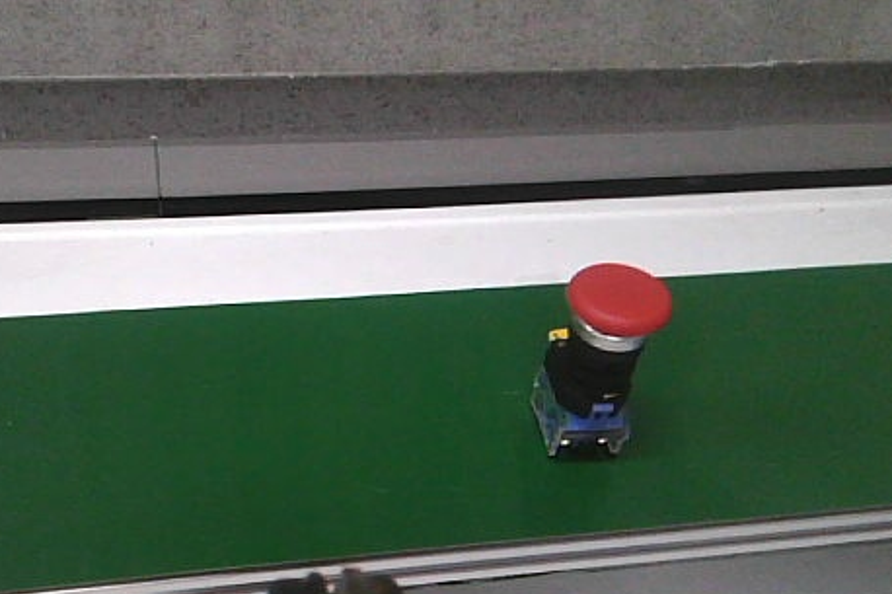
Do you know how wide the red cap seen at (616, 298) is?
About 3.6cm.
Report the depth value at the red cap seen at (616, 298).
About 34.5cm.
